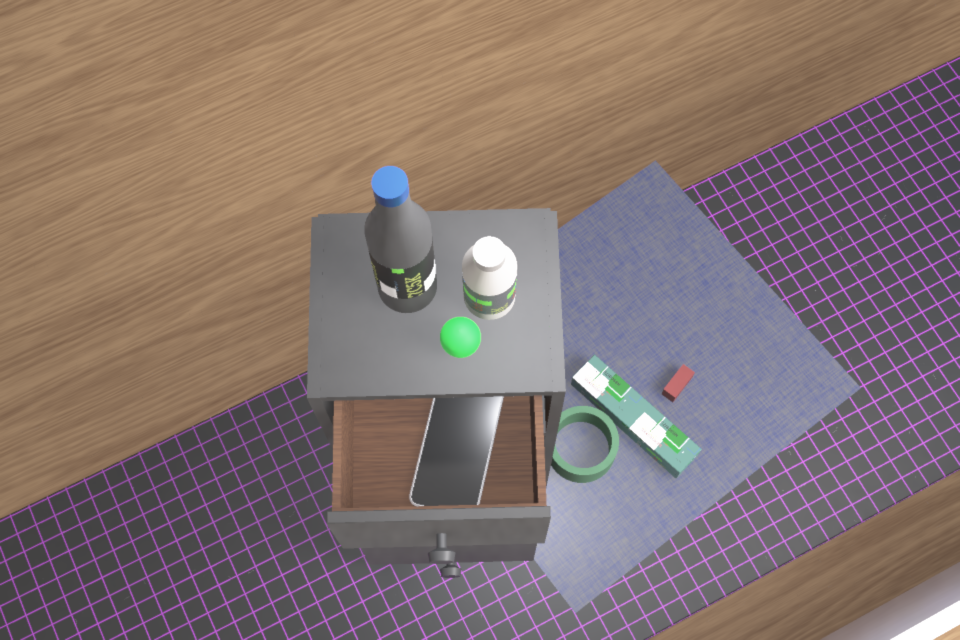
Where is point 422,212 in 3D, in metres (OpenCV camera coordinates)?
(-0.051, -0.096, 1.087)

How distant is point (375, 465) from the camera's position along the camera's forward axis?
4.341 ft

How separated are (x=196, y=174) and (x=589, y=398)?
1202 millimetres

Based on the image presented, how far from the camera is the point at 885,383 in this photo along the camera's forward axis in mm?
1696

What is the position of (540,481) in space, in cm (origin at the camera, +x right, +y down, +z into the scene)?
(5.9, 15.9, 120.1)

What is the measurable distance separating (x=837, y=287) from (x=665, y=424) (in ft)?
1.108

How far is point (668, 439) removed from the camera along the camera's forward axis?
1633 mm

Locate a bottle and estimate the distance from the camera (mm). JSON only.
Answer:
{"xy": [489, 278], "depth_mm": 1132}

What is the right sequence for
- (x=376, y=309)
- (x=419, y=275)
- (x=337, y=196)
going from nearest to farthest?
(x=419, y=275) < (x=376, y=309) < (x=337, y=196)

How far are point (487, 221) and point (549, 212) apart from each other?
0.064m

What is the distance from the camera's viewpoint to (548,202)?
2507 millimetres

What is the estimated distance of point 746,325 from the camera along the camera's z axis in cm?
172.6

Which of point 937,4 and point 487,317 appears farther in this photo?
point 937,4

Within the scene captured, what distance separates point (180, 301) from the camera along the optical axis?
2439 millimetres

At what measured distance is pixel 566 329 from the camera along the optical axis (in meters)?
1.727

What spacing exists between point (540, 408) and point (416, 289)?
0.590 feet

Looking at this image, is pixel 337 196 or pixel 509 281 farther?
pixel 337 196

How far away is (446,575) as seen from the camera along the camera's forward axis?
4.973 feet
